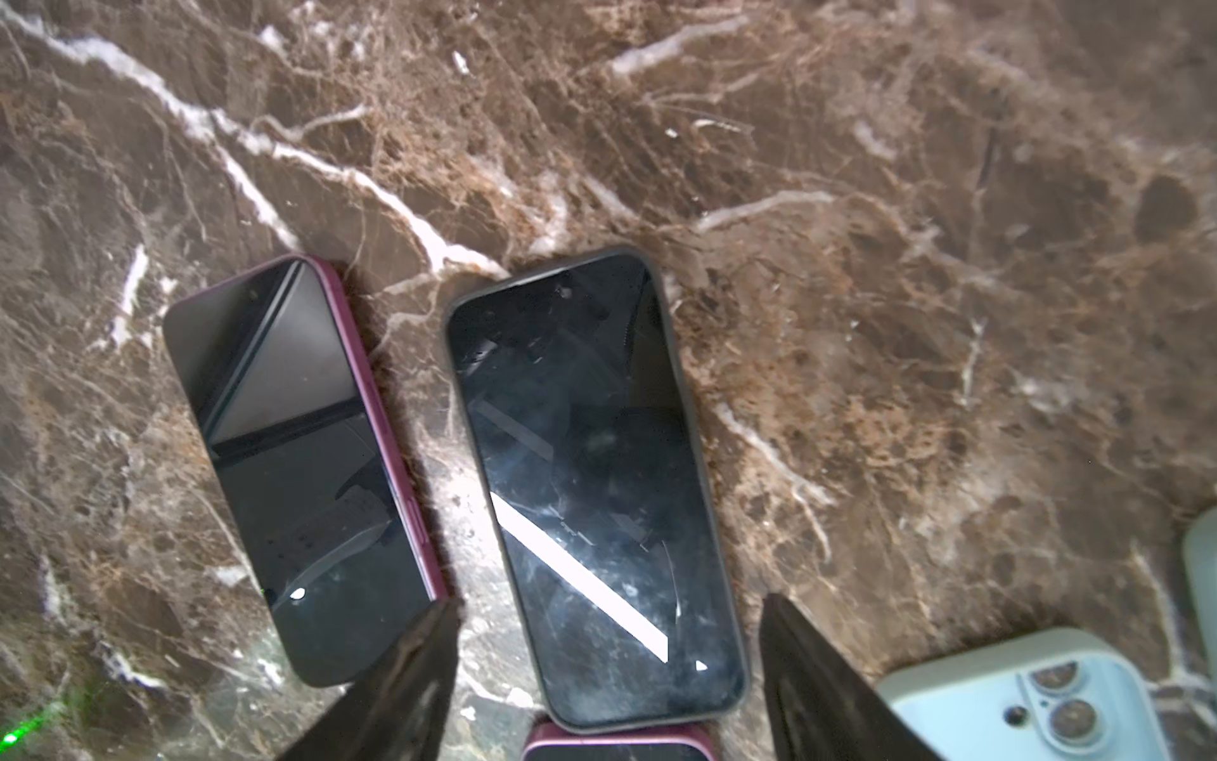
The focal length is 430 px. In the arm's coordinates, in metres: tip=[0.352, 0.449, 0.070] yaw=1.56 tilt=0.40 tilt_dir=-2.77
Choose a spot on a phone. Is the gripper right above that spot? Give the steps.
Phone: at (580, 460)
Going straight down, the gripper lands at: (628, 520)
Offset right in the picture ≈ -0.016 m
Offset up in the picture ≈ 0.020 m
Picture right, in the arm's axes = (cos(yaw), sin(yaw)) = (cos(1.56), sin(1.56)) = (0.011, 1.000)
Picture up, in the arm's axes = (-sin(yaw), cos(yaw)) = (-1.000, 0.011)
Move = offset right · picture right + offset up · picture up = -0.016 · (0.011, 1.000) + 0.020 · (-1.000, 0.011) = (-0.020, -0.016) m
Target = tip + move = (0.352, 0.449) + (-0.020, -0.016) = (0.332, 0.433) m
Distance to move = √((-0.020)² + (-0.016)²) = 0.026 m
Lined up (within 0.02 m)? 0.026 ≥ 0.02, so no
